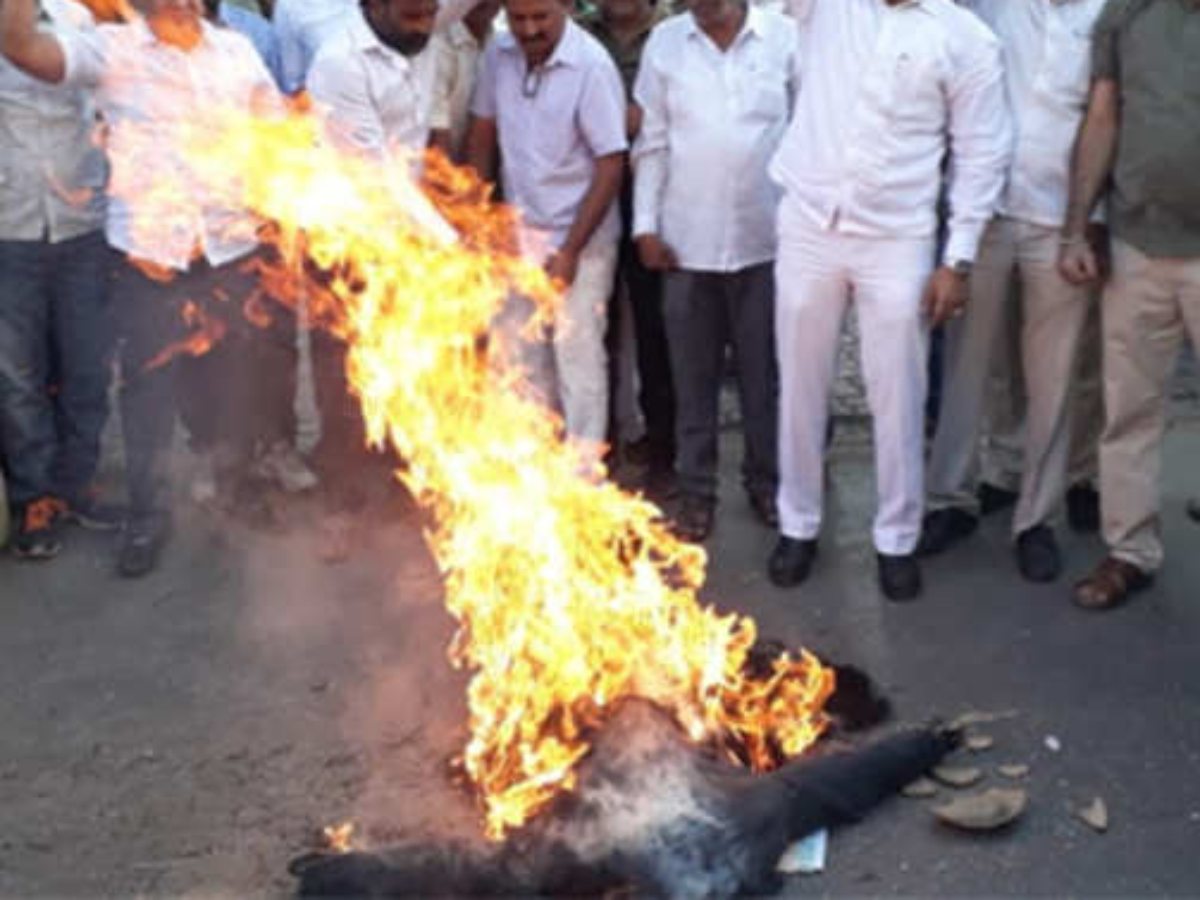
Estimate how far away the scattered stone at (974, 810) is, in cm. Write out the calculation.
Opposite edges: (933, 808), (1026, 808)
Physical size ≈ 24.0 cm
Size in the image = 1026 - 933 = 93 px
Focal length ≈ 1500 px
Distance = focal length × physical size / size in the image = 1500 × 24.0 / 93 = 387.1 cm
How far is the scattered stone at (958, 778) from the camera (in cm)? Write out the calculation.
Opposite edges: (933, 778), (982, 777)
Physical size ≈ 13.4 cm
Size in the image = √((982 - 933)² + (778 - 777)²) = 49 px
Distance = focal length × physical size / size in the image = 1500 × 13.4 / 49 = 410.2 cm
